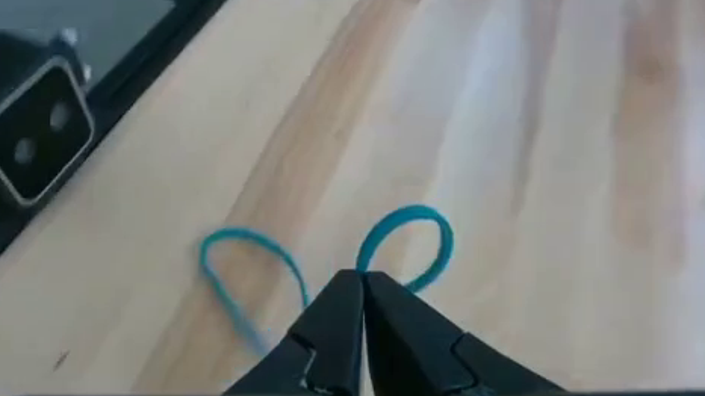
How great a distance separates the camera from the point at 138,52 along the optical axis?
24.0 centimetres

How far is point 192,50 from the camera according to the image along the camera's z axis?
25.1 cm

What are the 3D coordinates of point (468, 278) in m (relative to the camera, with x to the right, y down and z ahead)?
(0.050, 0.035, 0.215)

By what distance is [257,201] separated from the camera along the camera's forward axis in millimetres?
211

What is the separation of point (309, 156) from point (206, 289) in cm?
8.0

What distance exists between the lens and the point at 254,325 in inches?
7.17

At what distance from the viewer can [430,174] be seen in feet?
0.795

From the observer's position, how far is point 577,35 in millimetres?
336

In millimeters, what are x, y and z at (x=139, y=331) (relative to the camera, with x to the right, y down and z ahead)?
(-76, 48, 171)

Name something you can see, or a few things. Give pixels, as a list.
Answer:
- teal rubber band (407, 241)

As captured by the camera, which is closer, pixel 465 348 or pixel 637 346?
pixel 465 348

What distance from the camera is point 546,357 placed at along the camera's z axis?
8.02 inches

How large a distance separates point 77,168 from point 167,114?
0.047m

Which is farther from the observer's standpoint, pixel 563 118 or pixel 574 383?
pixel 563 118

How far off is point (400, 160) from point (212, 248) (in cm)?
10.0

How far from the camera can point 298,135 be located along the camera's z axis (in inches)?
9.31

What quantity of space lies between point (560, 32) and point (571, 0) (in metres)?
0.044

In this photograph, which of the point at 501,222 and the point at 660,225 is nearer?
the point at 501,222
